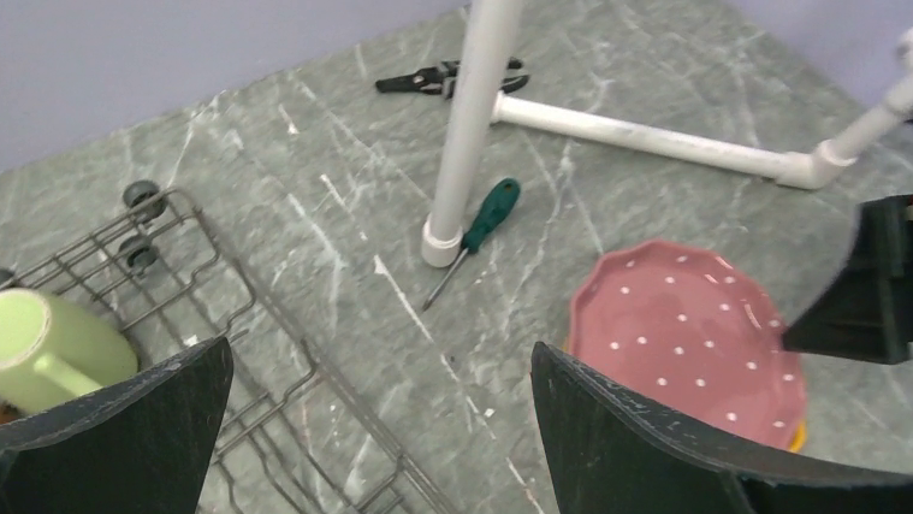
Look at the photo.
Which half of the photo, left or right, would you crop off to keep the light green mug?
A) left B) right

B

If the light green mug slid straight away from the gripper, which way would it move across this image, right or left?
A) left B) right

A

Which way should the pink plate at (677,328) slide to get closer to the centre of the photo, left or right?
A) left B) right

A

